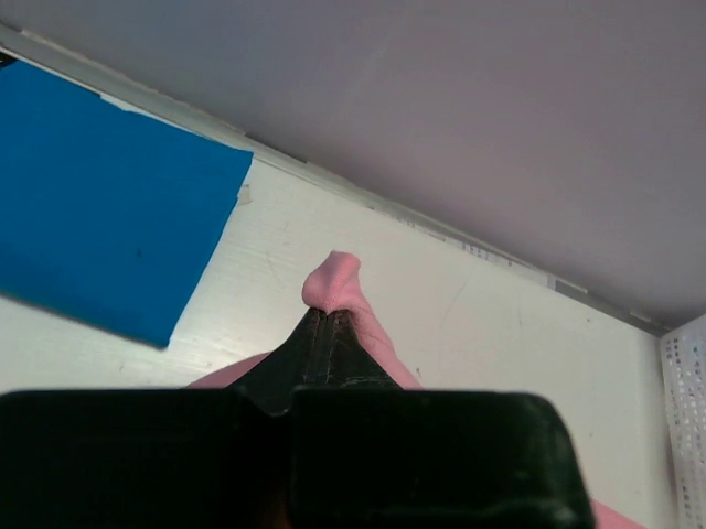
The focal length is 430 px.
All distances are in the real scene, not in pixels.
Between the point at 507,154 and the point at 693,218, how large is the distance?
22.5cm

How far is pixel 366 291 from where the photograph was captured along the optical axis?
47.7 cm

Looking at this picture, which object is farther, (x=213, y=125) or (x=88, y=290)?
(x=213, y=125)

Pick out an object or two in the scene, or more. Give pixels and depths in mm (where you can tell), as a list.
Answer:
- pink t-shirt (337,282)
- blue folded cloth (99,209): 354 mm

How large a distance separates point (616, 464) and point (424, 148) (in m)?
0.470

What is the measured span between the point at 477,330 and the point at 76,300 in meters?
0.418

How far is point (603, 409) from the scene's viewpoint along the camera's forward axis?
0.572 m

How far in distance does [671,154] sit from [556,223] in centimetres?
14.2

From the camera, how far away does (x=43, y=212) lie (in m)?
0.335

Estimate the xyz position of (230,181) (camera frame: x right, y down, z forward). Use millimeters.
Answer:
(-111, -85, 418)

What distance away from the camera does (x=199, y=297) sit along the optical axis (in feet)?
1.316

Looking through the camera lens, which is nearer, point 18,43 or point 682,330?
point 18,43

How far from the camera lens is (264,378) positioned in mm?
85

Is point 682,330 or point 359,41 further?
point 682,330

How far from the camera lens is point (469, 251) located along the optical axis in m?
0.562

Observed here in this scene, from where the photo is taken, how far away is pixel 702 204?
17.54 inches

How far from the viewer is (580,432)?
541 mm

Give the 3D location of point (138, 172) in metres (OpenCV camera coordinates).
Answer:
(-0.182, -0.085, 0.380)
